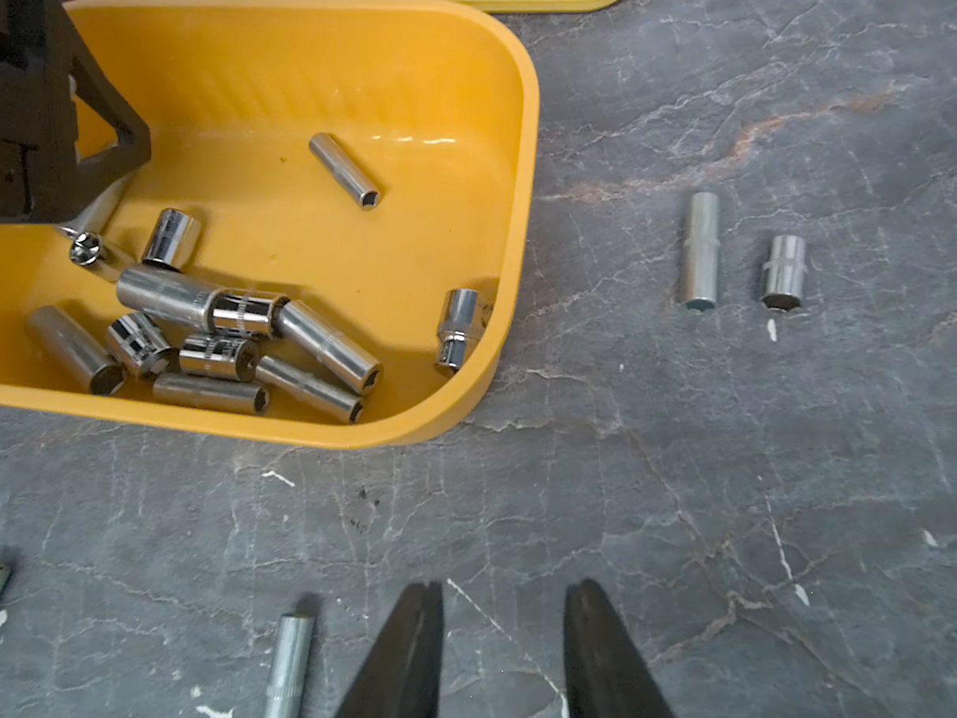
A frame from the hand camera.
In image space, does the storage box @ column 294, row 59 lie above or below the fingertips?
Above.
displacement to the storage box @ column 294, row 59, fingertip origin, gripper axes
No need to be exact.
9 cm to the left, 8 cm up and 19 cm forward.
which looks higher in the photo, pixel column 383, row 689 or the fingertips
The fingertips.
